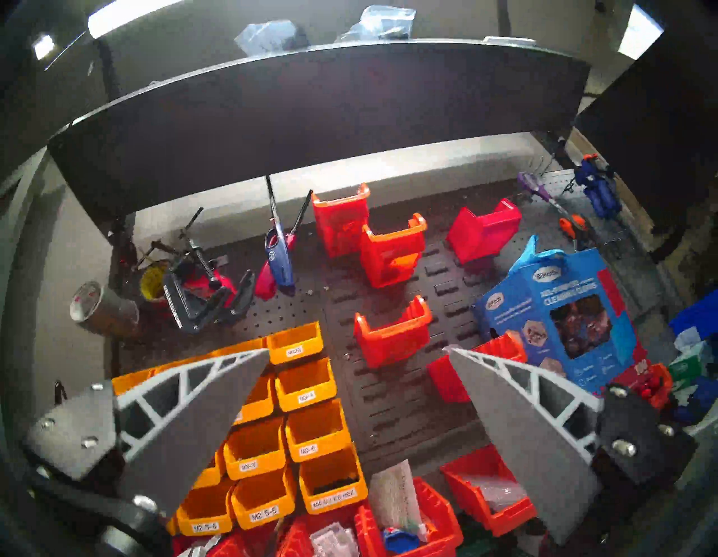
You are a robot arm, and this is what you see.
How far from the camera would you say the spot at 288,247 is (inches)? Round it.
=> About 20 in.
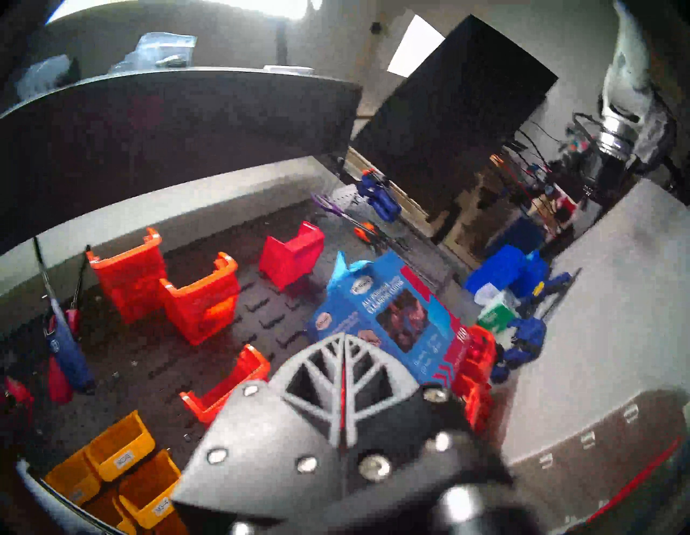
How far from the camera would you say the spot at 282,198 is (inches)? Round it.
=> About 39 in.
